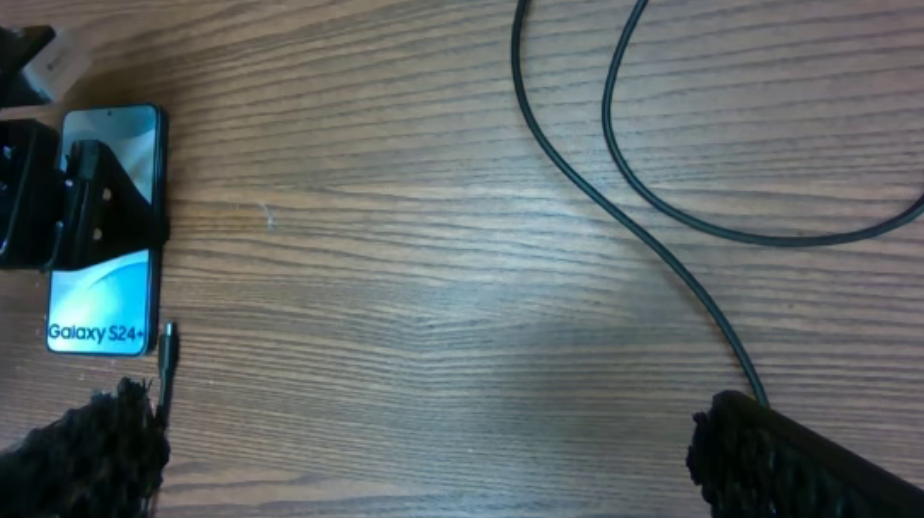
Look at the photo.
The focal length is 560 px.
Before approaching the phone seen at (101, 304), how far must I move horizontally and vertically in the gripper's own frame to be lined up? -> Left by 20.9 centimeters, then down by 11.9 centimeters.
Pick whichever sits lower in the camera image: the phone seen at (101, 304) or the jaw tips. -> The jaw tips.
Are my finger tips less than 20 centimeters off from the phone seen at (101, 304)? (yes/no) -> No.
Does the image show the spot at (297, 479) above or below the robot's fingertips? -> Below.
